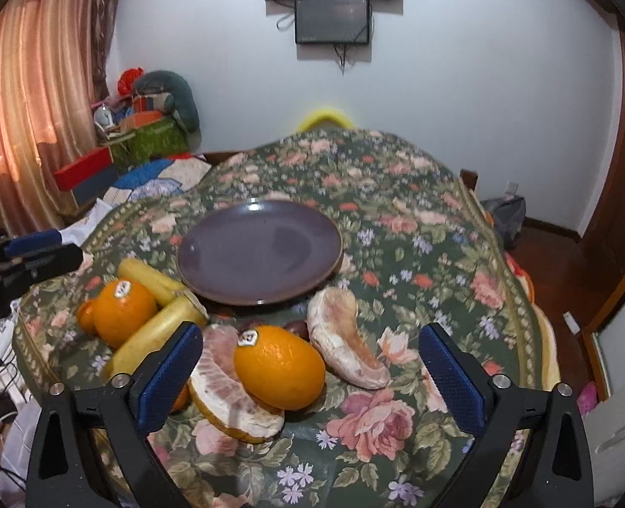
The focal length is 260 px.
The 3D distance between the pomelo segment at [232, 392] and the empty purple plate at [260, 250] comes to 0.18 meters.
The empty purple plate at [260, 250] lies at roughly 0.31 meters from the camera.
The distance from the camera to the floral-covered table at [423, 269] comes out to 0.28 meters.
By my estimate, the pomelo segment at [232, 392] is 0.15 meters from the camera.
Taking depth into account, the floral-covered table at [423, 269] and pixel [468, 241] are 0.11 meters apart.
